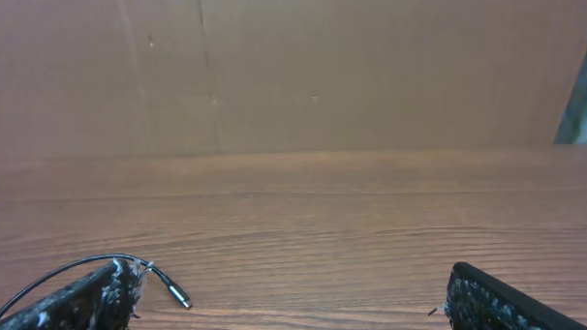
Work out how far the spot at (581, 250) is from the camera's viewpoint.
about 35.3 cm
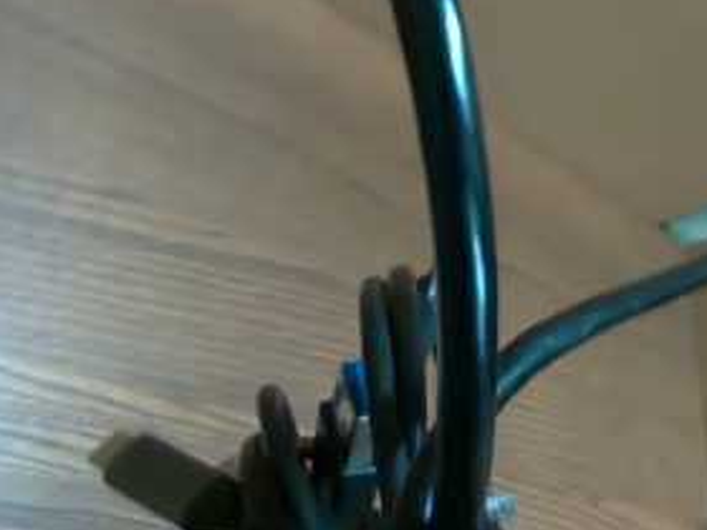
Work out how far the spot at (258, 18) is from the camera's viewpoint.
about 65.6 cm
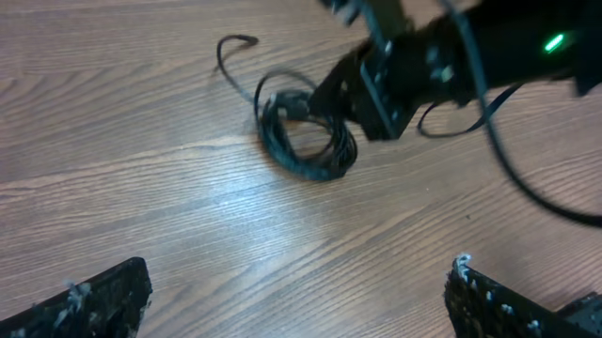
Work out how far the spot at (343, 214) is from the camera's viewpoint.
about 40.8 cm
